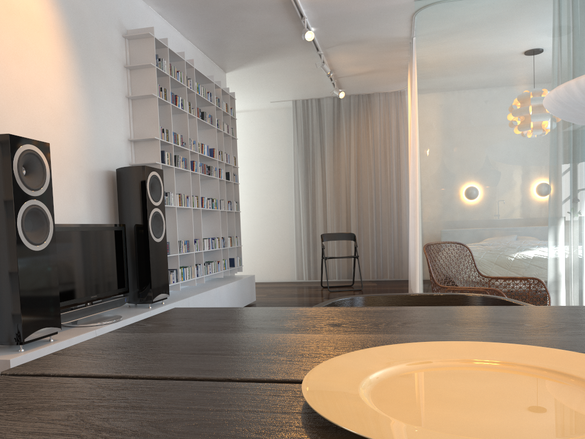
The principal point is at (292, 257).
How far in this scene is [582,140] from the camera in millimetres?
4182

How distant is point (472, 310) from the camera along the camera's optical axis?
1.00 m

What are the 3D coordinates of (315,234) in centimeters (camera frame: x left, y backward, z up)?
(-35, -767, 36)

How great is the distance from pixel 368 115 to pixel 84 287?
5.48 m

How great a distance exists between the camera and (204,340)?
82cm

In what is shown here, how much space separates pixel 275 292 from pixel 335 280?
1.52 m

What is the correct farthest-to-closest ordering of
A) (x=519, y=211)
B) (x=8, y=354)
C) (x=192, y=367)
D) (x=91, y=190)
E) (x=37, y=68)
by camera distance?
(x=519, y=211) > (x=91, y=190) > (x=37, y=68) > (x=8, y=354) > (x=192, y=367)

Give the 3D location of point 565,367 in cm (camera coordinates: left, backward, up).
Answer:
(-30, -56, -12)

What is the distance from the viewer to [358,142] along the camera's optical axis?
745cm

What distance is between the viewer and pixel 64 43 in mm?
3184

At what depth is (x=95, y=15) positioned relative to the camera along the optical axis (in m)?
3.52

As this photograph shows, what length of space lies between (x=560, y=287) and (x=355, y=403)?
4413 mm

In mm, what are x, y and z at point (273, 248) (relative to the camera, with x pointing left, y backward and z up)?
(310, -8181, 148)

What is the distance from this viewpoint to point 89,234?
3.07 m

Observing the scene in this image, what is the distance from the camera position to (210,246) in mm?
4999

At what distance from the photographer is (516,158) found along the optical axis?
14.1 feet

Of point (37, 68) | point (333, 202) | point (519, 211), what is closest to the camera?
point (37, 68)

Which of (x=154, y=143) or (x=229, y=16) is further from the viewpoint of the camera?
(x=229, y=16)

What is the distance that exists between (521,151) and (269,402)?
438cm

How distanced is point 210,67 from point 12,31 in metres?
3.13

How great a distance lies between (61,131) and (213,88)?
2.32 meters

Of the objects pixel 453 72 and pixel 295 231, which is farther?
pixel 295 231

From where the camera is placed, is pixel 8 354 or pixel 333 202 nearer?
pixel 8 354
